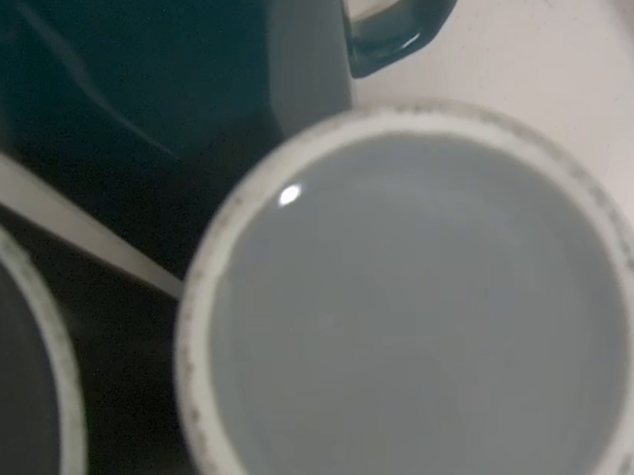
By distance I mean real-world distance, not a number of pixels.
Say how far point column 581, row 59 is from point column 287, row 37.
About 5.0 in.

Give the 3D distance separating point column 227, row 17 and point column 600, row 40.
Straight line: 5.7 in.

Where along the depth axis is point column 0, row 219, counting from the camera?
It's 2.8 in away.

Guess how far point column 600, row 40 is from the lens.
Estimated at 6.8 in.

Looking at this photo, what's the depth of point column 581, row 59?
Roughly 6.7 in.

